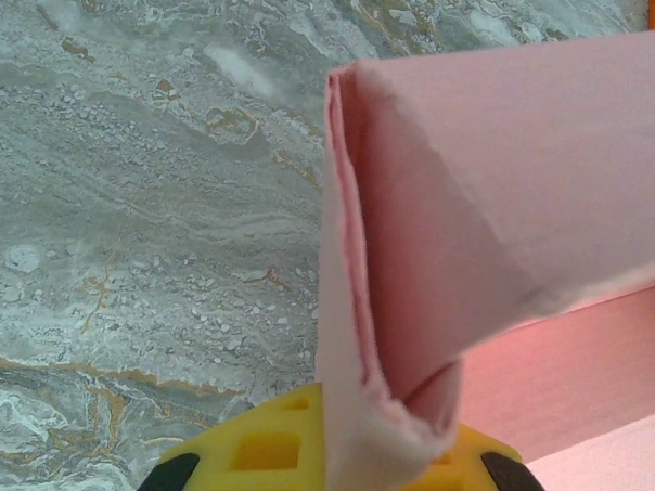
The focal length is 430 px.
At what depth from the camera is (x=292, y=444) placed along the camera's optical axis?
6.9cm

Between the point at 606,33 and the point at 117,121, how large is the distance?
31.5cm

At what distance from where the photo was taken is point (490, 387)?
0.130 meters

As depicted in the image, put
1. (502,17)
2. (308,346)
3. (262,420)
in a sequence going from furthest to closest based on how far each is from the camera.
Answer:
(502,17)
(308,346)
(262,420)

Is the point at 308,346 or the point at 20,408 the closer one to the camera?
the point at 20,408

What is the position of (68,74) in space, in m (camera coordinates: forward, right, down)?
(0.164, -0.100, -0.066)

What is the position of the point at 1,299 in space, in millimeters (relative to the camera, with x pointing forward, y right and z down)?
(149, -115, 19)

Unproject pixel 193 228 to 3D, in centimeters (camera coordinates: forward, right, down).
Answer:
(17.6, -5.5, -0.7)

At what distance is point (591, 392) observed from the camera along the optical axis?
13.1 cm

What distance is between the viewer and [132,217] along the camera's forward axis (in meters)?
0.167

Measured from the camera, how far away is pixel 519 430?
124mm

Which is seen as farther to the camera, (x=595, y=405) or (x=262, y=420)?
(x=595, y=405)

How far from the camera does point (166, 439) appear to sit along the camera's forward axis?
164 mm

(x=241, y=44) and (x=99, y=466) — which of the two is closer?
(x=99, y=466)

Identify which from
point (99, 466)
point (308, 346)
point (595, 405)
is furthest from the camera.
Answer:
point (308, 346)

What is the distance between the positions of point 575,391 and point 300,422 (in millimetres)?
103

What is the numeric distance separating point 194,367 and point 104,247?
0.192ft

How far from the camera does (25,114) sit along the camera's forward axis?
0.516 ft

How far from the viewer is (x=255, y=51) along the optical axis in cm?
19.3

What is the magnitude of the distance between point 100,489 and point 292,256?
0.375 feet

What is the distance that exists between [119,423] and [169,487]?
12.3 cm

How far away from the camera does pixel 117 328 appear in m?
0.161

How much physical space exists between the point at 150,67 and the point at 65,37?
0.031 meters
